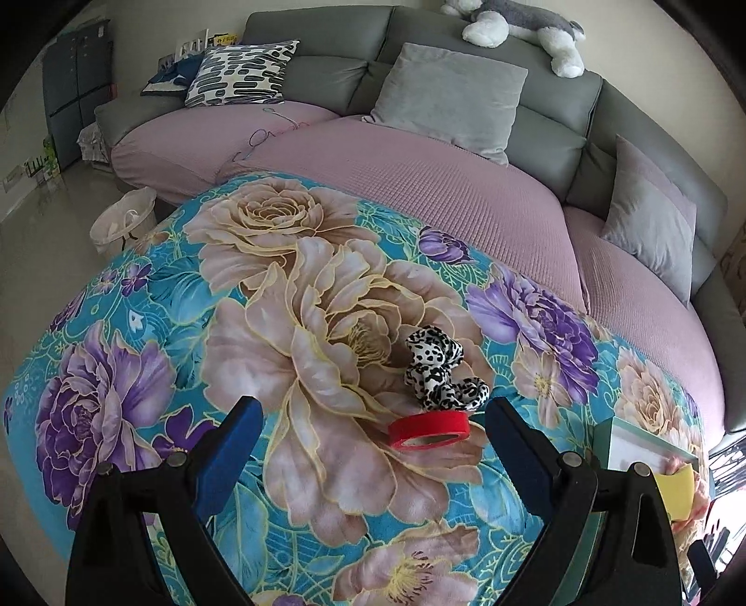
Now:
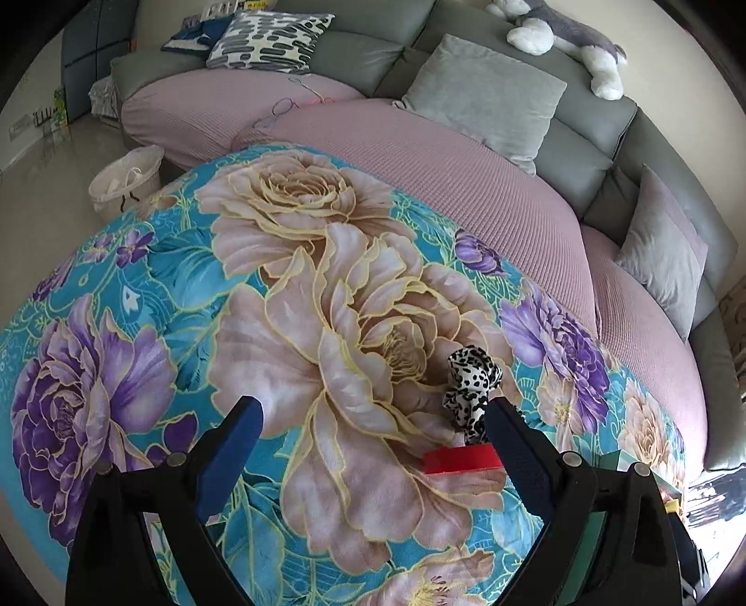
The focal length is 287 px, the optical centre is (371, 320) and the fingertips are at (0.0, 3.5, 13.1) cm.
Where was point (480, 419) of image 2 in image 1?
[434, 390]
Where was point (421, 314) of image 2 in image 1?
[385, 306]
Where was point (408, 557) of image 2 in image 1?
[385, 531]
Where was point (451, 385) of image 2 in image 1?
[410, 364]
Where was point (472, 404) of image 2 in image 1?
[424, 376]
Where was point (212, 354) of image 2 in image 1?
[204, 356]
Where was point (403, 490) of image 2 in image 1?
[375, 465]
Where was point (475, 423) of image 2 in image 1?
[430, 394]
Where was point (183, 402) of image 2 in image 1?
[181, 398]
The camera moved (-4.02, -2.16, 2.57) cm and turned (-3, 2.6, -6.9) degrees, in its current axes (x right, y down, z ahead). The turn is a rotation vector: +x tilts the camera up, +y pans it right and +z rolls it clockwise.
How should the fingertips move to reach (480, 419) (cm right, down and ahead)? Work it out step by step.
Match in image 1: (434, 390)
Lens distortion: too large to triangulate
Depth ≈ 16.6 cm
Right of the camera ≈ 6.9 cm
Down from the camera ≈ 6.3 cm
From the fingertips = (right, down, depth) − fingertips = (6.9, 6.3, 16.6) − (0.0, 3.5, 13.1) = (6.9, 2.8, 3.5) cm
Is that point where the fingertips would close? no
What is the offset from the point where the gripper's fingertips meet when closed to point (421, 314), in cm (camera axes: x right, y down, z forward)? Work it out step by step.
Match in image 1: (385, 306)
Lens distortion: small
With the camera's turn undone = (385, 306) rotated by (3, -2.6, 6.9) degrees = (375, 292)
Shift in x = 375 − 421 = -46 px
Pixels from centre = 375 − 371 = 4 px
Depth = (focal length × move right − pixels from centre × move ahead) ÷ shift = (287 × (-4.02) − 4 × 2.57) ÷ (-46) = (-1153.74 − 10.28) ÷ (-46) = -1164.02 ÷ (-46) = 25.3 cm
Right of the camera = (x − centre x) × depth ÷ focal length = (421 − 371) × 25.3 ÷ 287 = 4.4 cm
Down from the camera = (y − centre y) × depth ÷ focal length = (314 − 320) × 25.3 ÷ 287 = -0.5 cm
From the fingertips = (right, down, depth) − fingertips = (4.4, -0.5, 25.3) − (0.0, 3.5, 13.1) = (4.4, -4.0, 12.2) cm
Is that point where the fingertips would close? no
